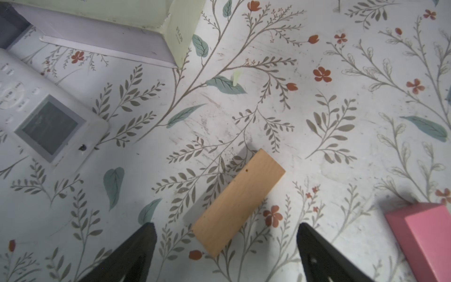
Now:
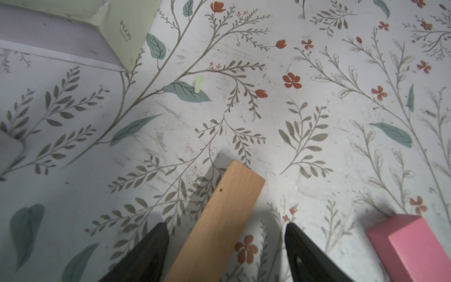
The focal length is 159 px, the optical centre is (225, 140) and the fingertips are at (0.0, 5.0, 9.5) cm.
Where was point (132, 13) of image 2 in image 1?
[184, 19]
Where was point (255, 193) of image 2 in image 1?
[275, 177]
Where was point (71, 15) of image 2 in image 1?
[145, 27]
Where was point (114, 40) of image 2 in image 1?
[172, 43]
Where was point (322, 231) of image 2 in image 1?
[341, 209]
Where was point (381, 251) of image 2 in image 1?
[398, 233]
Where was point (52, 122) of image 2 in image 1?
[125, 108]
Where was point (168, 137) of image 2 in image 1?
[210, 123]
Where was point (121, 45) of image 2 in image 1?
[176, 47]
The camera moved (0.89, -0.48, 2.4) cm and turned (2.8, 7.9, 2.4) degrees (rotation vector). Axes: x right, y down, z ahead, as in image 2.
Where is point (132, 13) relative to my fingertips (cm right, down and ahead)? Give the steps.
In image 1: (184, 19)
Lens distortion: small
Corrected for the turn = (184, 19) rotated by (-2.8, -7.9, -2.4) degrees = (157, 28)
Disparity in x = 157 - 132 = 25 px
Pixels from centre = 157 - 225 = -68 px
Depth = (focal length * move right - pixels from centre * move ahead) / disparity = (159 * 0.89 - (-68) * 2.4) / 25 = (141.51 - (-163.2)) / 25 = 304.71 / 25 = 12.2 cm
Right of the camera ≈ -7.2 cm
Down from the camera ≈ -9.2 cm
Offset = (right, down, depth) - fingertips = (-7.2, -9.2, 12.2) - (0.0, 5.0, 9.5) = (-7.2, -14.2, 2.7) cm
Between the fingers? no
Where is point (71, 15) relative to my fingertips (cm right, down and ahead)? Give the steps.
In image 1: (145, 27)
Lens distortion: small
Corrected for the turn = (145, 27) rotated by (-2.8, -7.9, -2.4) degrees = (114, 33)
Disparity in x = 114 - 71 = 43 px
Pixels from centre = 114 - 225 = -111 px
Depth = (focal length * move right - pixels from centre * move ahead) / disparity = (159 * 0.89 - (-111) * 2.4) / 43 = (141.51 - (-266.4)) / 43 = 407.91 / 43 = 9.5 cm
Right of the camera ≈ -9.2 cm
Down from the camera ≈ -7.0 cm
Offset = (right, down, depth) - fingertips = (-9.2, -7.0, 9.5) - (0.0, 5.0, 9.5) = (-9.2, -12.0, 0.0) cm
Between the fingers? no
